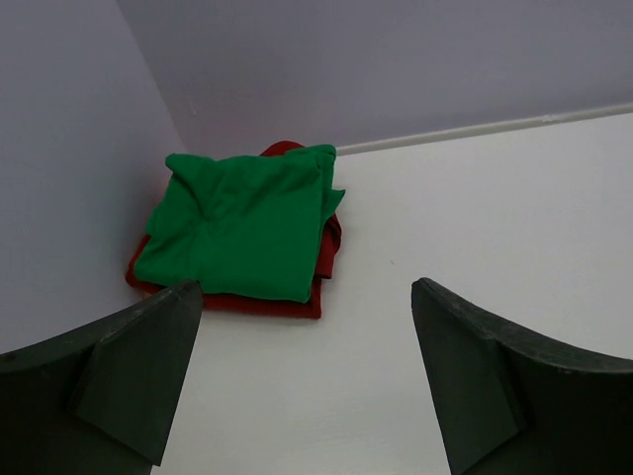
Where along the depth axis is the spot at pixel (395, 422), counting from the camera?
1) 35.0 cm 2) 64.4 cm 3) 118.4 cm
1
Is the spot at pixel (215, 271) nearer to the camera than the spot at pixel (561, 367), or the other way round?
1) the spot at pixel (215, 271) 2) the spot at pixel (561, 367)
2
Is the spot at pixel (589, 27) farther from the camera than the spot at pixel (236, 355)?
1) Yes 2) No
1
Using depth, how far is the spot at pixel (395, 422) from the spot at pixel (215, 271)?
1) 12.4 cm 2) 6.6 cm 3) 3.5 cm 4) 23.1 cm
4
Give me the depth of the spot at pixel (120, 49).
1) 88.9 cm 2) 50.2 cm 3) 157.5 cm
2
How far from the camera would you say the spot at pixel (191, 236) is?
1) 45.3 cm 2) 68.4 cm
1
